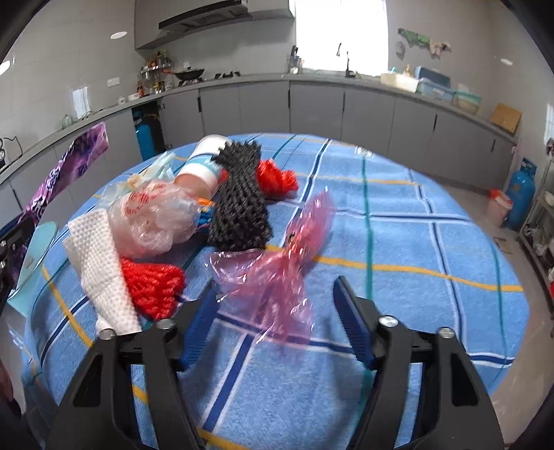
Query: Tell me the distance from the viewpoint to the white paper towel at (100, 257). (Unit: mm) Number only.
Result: 119
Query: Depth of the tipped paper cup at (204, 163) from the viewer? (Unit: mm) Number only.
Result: 240
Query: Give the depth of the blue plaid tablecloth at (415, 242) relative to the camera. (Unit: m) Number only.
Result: 0.181
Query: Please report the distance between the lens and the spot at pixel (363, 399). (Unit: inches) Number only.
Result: 3.3
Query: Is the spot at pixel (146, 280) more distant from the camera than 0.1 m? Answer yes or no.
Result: Yes
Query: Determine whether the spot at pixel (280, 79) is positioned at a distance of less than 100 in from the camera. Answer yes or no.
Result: Yes
